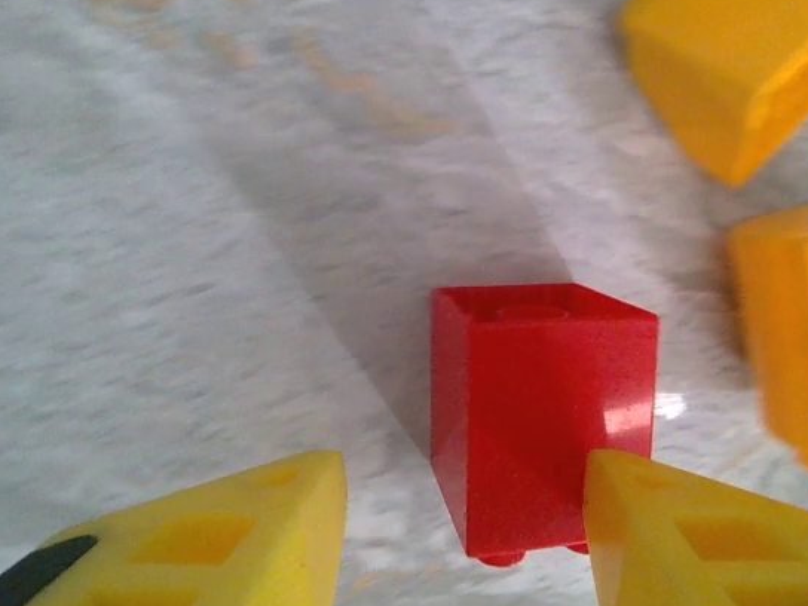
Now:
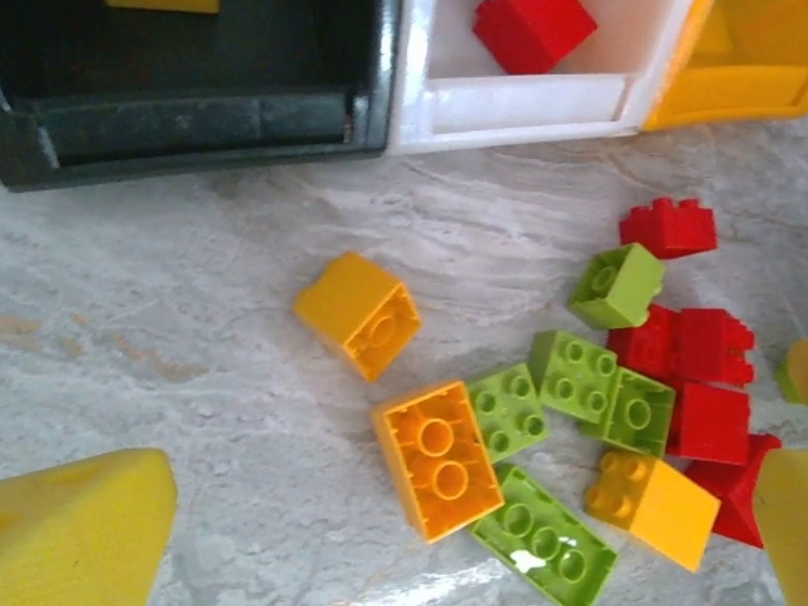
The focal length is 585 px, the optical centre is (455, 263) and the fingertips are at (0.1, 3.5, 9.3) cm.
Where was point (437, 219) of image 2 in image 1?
out of view
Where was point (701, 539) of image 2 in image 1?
out of view
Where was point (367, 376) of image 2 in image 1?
[737, 174]
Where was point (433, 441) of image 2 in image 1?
out of view
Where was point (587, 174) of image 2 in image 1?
out of view
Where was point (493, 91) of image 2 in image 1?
out of view
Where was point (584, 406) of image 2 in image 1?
out of view
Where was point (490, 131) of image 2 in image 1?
out of view
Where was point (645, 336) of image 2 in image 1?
out of view
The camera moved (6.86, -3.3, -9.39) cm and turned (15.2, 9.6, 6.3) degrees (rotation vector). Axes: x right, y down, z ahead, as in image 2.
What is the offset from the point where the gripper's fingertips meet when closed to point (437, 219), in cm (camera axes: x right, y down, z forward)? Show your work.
Match in image 1: out of view, so can't triangulate
Estimated depth ≈ 25.3 cm
Right of the camera = (x − centre x) × depth / focal length = (437 − 455) × 25.3 / 585 = -0.8 cm
Down from the camera = (y − centre y) × depth / focal length = (219 − 263) × 25.3 / 585 = -1.9 cm
From the fingertips = (right, down, depth) − fingertips = (-0.8, -1.9, 25.3) − (0.1, 3.5, 9.3) = (-0.9, -5.4, 16.0) cm
Is that point where the fingertips would close? no
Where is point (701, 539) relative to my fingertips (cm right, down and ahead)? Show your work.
Match in image 1: out of view, so can't triangulate
Estimated depth ≈ 24.0 cm
Right of the camera ≈ 10.2 cm
Down from the camera ≈ 11.5 cm
From the fingertips = (right, down, depth) − fingertips = (10.2, 11.5, 24.0) − (0.1, 3.5, 9.3) = (10.1, 8.0, 14.7) cm
Is that point where the fingertips would close? no
